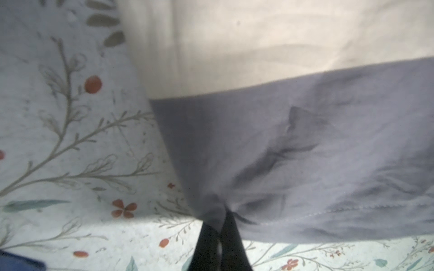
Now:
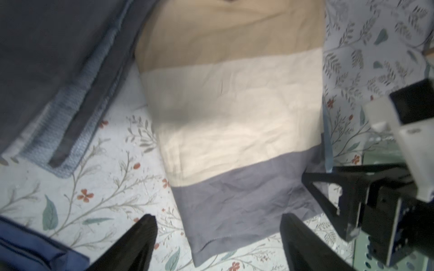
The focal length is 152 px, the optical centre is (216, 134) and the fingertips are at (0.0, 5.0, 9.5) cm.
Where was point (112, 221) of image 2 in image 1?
[69, 206]
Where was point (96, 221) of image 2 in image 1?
[32, 205]
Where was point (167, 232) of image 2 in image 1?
[182, 223]
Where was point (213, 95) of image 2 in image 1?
out of view
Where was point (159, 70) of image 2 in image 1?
out of view
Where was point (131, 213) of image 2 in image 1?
[104, 190]
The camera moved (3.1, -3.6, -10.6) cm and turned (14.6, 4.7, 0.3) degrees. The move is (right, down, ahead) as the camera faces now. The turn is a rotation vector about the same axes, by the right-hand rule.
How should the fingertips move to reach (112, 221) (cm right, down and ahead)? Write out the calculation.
Match in image 1: (69, 206)
Lens distortion: small
Without the rotation = (69, 206) rotated by (-14.6, -4.7, -0.3) degrees = (10, 274)
Parallax in x = 10 - 112 = -102 px
Pixels from centre = 10 - 216 = -206 px
Depth = (focal length * move right - pixels from centre * move ahead) / parallax = (152 * 3.1 - (-206) * (-10.6)) / (-102) = (471.2 - 2183.6) / (-102) = -1712.4 / (-102) = 16.8 cm
Right of the camera: about -11.5 cm
Down from the camera: about 9.0 cm
Offset = (right, down, depth) - fingertips = (-11.5, 9.0, 16.8) - (0.0, 5.0, 9.5) = (-11.5, 4.0, 7.3) cm
Between the fingers? no
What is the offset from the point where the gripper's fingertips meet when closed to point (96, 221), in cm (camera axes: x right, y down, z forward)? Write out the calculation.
Match in image 1: (32, 205)
Lens distortion: small
Without the rotation = (32, 205) rotated by (-14.6, -4.7, -0.3) degrees = (-44, 276)
Parallax in x = -44 - 96 = -140 px
Pixels from centre = -44 - 216 = -260 px
Depth = (focal length * move right - pixels from centre * move ahead) / parallax = (152 * 3.1 - (-260) * (-10.6)) / (-140) = (471.2 - 2756) / (-140) = -2284.8 / (-140) = 16.3 cm
Right of the camera: about -12.9 cm
Down from the camera: about 8.7 cm
Offset = (right, down, depth) - fingertips = (-12.9, 8.7, 16.3) - (0.0, 5.0, 9.5) = (-12.9, 3.7, 6.8) cm
Between the fingers? no
